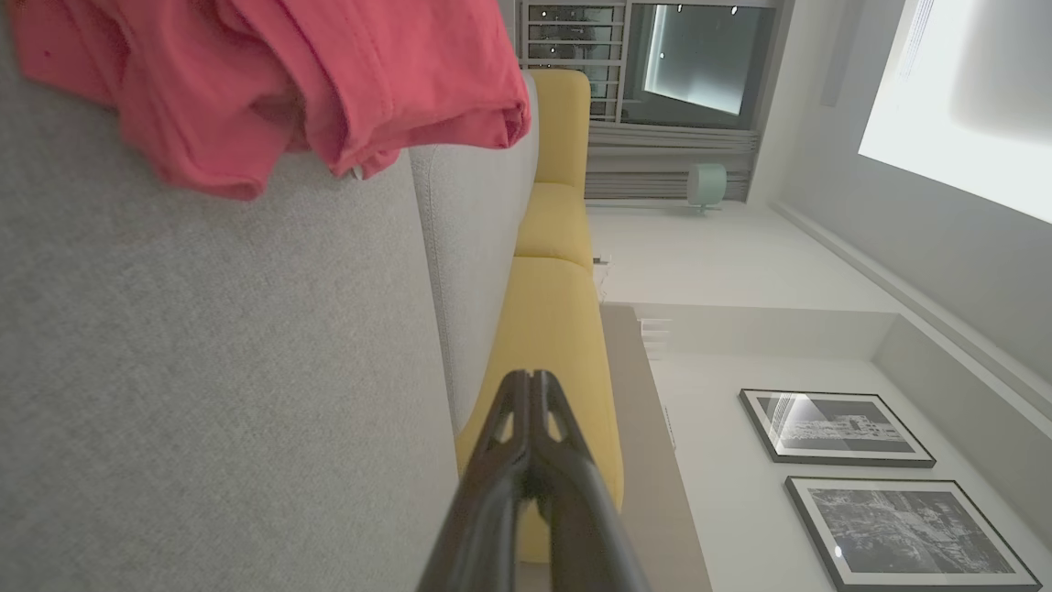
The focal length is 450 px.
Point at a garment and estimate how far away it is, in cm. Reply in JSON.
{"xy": [306, 79], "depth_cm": 11.7}
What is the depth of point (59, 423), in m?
0.11
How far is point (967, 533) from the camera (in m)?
1.38
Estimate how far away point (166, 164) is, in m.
0.11
